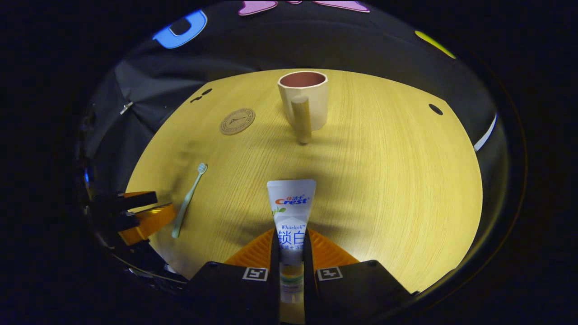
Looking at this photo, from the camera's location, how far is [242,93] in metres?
0.393

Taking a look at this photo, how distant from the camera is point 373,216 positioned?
6.49 inches

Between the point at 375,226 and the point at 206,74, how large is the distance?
0.886 m

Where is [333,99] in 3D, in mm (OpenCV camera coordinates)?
(101, -177, 299)

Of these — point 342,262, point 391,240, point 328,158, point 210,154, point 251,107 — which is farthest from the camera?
point 251,107

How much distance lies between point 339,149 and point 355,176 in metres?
0.060

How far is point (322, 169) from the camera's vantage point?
216mm

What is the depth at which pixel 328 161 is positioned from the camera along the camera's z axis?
22.1 centimetres

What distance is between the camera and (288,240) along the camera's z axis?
0.119m

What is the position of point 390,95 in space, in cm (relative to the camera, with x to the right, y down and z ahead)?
(28.4, -22.8, 28.8)

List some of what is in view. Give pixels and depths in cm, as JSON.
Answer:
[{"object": "empty cup", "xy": [303, 101], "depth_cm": 15.9}, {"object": "toothpaste tube", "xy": [291, 216], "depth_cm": 13.4}]

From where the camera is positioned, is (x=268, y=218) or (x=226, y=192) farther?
(x=226, y=192)

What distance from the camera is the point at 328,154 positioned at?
22.7 centimetres

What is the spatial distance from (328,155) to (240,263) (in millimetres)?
203

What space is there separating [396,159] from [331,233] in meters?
0.173

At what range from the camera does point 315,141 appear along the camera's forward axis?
244 millimetres

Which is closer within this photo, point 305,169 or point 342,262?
point 342,262

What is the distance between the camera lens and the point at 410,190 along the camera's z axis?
0.552 feet
